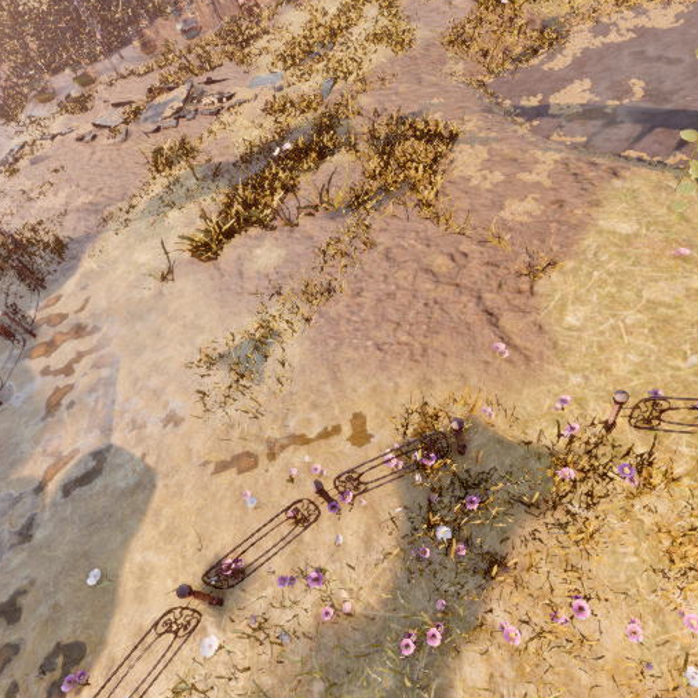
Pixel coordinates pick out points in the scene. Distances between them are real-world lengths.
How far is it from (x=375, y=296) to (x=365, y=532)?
451 centimetres

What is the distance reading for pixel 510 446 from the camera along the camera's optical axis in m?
6.14

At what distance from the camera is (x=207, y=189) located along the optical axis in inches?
525

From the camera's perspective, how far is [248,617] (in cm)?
556

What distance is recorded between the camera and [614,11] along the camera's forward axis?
14225 mm

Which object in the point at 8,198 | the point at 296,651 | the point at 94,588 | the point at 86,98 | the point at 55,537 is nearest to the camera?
the point at 296,651

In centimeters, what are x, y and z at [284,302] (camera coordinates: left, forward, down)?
(134, 937, -96)

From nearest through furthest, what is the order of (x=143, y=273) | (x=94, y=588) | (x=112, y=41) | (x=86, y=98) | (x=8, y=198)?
(x=94, y=588) < (x=143, y=273) < (x=8, y=198) < (x=86, y=98) < (x=112, y=41)

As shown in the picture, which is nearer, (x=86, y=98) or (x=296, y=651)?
(x=296, y=651)

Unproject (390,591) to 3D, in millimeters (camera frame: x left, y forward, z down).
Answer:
(-533, 5478, 3109)

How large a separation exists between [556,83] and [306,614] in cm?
1451

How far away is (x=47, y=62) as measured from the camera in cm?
2812

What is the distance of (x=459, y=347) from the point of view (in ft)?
24.3

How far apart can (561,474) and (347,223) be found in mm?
7083

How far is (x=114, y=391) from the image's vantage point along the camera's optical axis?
9256mm

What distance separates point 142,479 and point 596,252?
897cm

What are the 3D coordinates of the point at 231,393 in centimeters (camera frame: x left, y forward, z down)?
(216, 824, 84)

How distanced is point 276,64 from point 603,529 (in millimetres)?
20148

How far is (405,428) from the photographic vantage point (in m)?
6.52

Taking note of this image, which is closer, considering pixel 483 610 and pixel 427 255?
pixel 483 610

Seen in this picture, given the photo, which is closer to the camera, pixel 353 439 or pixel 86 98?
pixel 353 439

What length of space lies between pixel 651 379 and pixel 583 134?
756 cm

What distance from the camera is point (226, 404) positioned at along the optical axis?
8.01m
